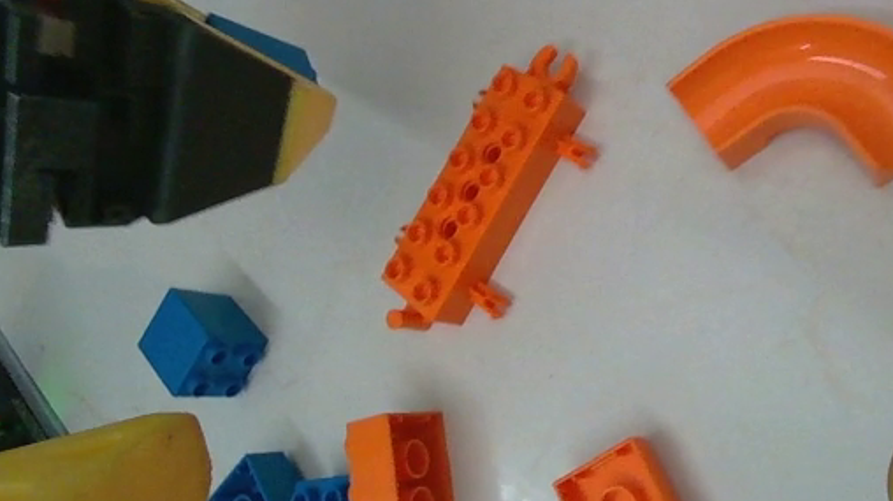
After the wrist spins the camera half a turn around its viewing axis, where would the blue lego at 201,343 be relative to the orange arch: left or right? right
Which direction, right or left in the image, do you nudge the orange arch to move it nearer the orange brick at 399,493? left
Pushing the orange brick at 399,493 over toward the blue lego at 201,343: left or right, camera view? left
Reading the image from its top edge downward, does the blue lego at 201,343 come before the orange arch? no
